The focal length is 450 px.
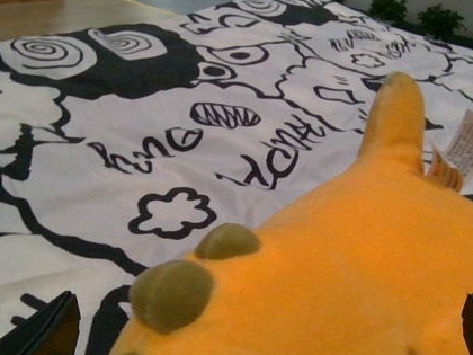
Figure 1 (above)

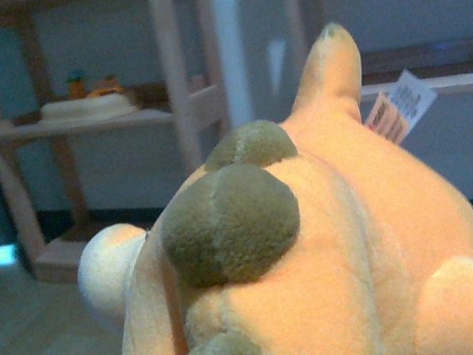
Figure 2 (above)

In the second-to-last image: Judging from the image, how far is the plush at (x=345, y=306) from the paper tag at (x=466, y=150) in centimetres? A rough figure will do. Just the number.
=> 14
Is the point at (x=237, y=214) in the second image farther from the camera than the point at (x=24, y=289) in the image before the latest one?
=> No.
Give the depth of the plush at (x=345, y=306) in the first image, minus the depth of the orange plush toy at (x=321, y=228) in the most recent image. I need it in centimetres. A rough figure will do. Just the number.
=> 5
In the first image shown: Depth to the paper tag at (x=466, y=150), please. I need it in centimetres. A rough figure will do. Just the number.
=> 23
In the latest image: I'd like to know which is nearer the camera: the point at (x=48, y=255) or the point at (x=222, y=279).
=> point at (x=222, y=279)
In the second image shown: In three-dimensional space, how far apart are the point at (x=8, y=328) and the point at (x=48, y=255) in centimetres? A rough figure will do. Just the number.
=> 26
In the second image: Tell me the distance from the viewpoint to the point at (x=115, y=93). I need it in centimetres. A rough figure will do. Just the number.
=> 114
